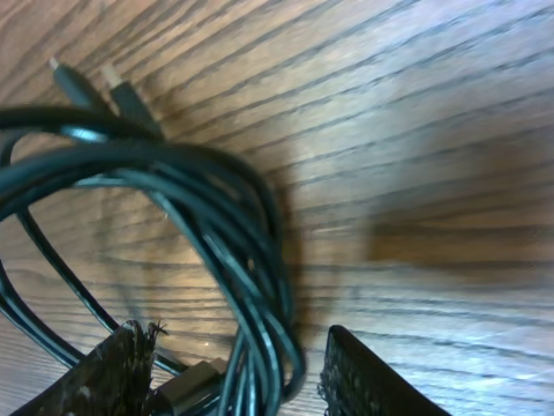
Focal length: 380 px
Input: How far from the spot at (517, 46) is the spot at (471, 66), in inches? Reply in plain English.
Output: The distance of the spot at (471, 66) from the spot at (517, 46) is about 0.4 in.
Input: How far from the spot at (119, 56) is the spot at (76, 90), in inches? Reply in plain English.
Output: The distance of the spot at (76, 90) from the spot at (119, 56) is about 1.4 in.
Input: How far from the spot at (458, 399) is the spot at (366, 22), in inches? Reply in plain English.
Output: The distance of the spot at (366, 22) from the spot at (458, 399) is about 4.5 in.
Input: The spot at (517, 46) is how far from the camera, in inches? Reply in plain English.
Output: The depth of the spot at (517, 46) is 3.8 in.
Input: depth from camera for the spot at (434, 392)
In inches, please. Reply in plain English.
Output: The distance between the lens and the spot at (434, 392) is 4.8 in.
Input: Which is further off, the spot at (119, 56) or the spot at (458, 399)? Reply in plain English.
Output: Between the spot at (119, 56) and the spot at (458, 399), the object deeper in the scene is the spot at (119, 56).
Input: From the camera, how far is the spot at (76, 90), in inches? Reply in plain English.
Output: The spot at (76, 90) lies at roughly 4.6 in from the camera.
